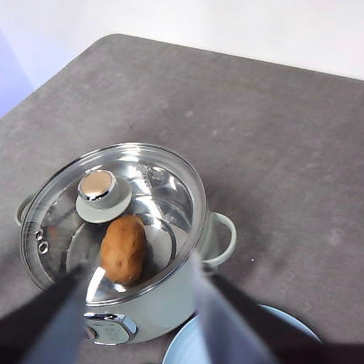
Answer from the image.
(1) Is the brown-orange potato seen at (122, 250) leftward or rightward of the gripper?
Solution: left
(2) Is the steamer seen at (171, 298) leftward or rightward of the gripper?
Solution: right
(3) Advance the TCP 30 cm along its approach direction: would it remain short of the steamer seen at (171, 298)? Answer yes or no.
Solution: no
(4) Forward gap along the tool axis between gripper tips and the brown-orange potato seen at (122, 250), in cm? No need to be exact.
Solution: 29
